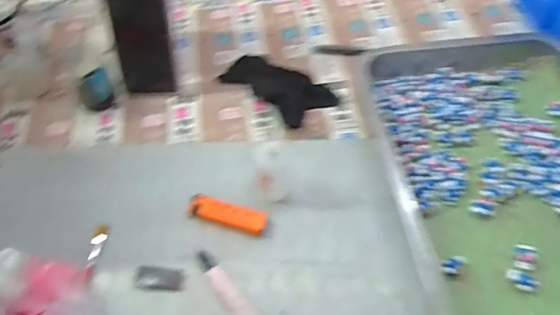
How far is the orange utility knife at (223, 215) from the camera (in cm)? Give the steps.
Edges: (190, 202), (266, 226)
Real size parallel to the image plane ≈ 8.3 cm
Size in the image = √((266 − 190)² + (226 − 202)²) = 80 px
Focal length ≈ 470 px
Distance from the camera = focal length × real size ÷ size in the image = 470 × 8.3 ÷ 80 = 48.8 cm
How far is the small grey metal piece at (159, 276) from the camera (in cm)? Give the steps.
Edges: (134, 276), (184, 280)
Real size parallel to the image plane ≈ 4.9 cm
Size in the image = √((184 − 134)² + (280 − 276)²) = 50 px
Distance from the camera = focal length × real size ÷ size in the image = 470 × 4.9 ÷ 50 = 46.1 cm
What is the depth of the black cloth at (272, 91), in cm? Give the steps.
Edges: (218, 76), (339, 102)
Real size parallel to the image plane ≈ 15.7 cm
Size in the image = √((339 − 218)² + (102 − 76)²) = 124 px
Distance from the camera = focal length × real size ÷ size in the image = 470 × 15.7 ÷ 124 = 59.5 cm
